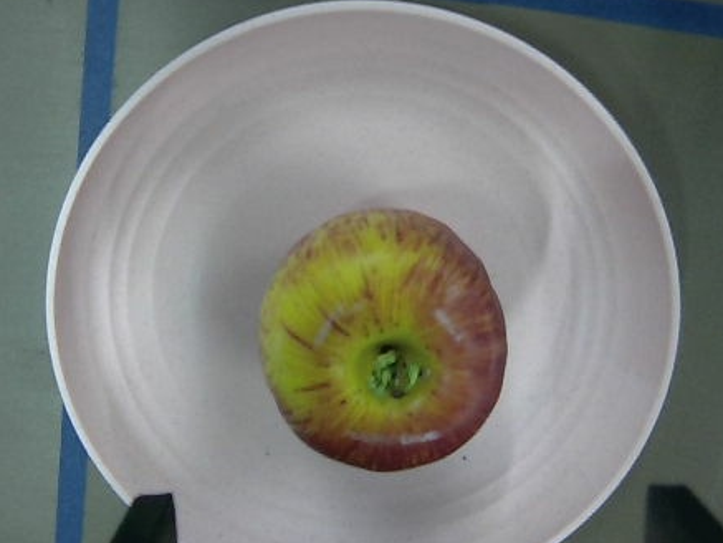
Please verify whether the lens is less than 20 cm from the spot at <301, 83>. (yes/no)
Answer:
No
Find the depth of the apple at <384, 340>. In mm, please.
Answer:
It's about 199 mm away.
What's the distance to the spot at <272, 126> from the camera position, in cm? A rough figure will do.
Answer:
The depth is 24 cm.
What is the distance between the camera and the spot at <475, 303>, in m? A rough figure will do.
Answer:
Roughly 0.20 m.
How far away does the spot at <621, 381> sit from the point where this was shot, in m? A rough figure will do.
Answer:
It's about 0.26 m away.
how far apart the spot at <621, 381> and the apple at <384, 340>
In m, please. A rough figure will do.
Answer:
Somewhere around 0.10 m.
